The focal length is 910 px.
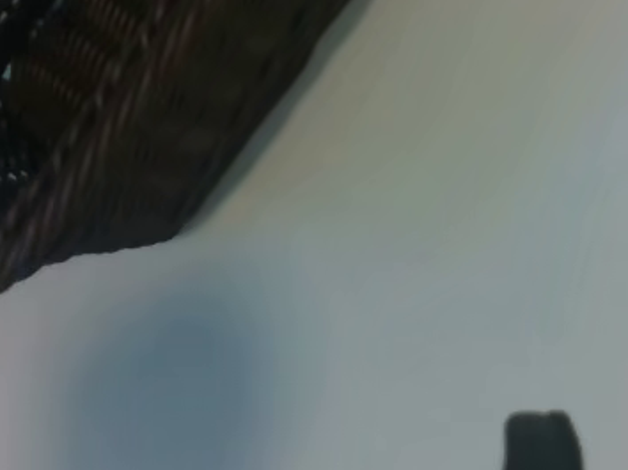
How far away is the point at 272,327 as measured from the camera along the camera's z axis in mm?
382

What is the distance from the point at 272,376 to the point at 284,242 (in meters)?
0.057

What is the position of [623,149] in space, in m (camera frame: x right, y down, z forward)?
(0.113, -0.031, 0.325)

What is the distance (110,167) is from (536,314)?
0.518ft

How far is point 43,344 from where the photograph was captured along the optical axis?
1.461ft

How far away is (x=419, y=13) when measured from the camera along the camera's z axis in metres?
0.391

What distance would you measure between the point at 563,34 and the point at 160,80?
15.8 cm

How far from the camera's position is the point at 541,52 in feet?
1.159

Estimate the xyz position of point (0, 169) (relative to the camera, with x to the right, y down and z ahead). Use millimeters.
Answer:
(-146, -31, 444)

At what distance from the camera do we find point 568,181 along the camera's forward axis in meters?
0.332

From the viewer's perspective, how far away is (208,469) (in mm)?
375

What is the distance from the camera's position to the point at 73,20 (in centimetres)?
46.4

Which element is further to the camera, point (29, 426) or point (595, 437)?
point (29, 426)

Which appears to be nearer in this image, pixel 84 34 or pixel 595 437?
pixel 595 437

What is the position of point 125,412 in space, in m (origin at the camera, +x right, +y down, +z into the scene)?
(-0.080, 0.075, 0.407)

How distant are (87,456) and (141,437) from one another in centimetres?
2.8

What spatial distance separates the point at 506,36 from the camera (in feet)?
1.195

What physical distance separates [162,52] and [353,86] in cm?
11.5

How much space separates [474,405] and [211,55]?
0.508ft

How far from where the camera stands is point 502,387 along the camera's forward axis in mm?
322
